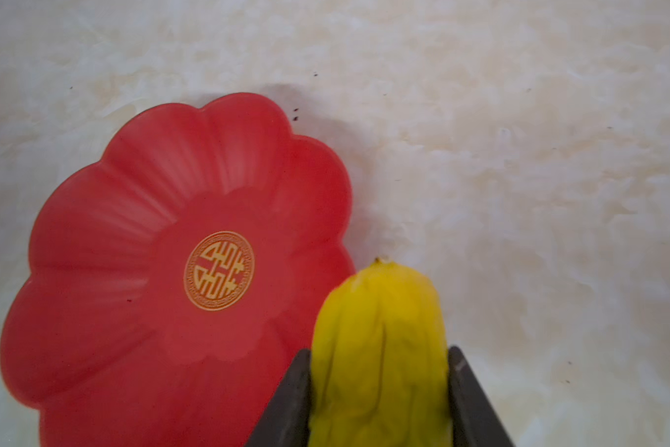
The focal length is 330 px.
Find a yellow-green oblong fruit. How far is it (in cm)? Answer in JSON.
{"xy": [379, 417], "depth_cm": 7.2}
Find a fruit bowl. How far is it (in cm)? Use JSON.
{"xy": [189, 257], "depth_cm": 27.8}
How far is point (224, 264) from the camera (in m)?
0.272
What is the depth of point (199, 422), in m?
0.211
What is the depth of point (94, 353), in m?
0.240
